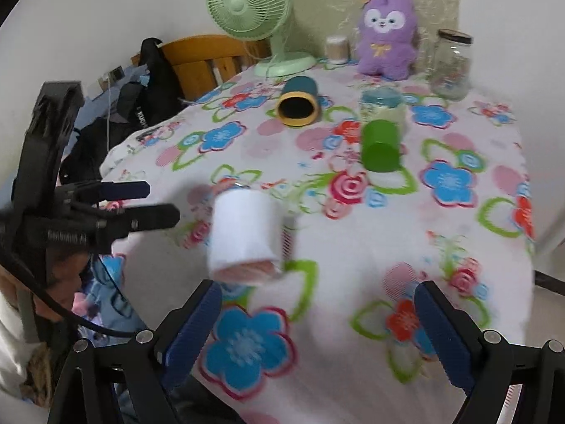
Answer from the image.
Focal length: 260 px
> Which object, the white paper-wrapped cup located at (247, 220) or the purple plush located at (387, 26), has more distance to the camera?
the purple plush
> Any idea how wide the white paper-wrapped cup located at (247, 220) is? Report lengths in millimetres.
approx. 63 millimetres
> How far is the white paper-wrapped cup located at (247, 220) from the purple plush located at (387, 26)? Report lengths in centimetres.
approx. 51.5 centimetres
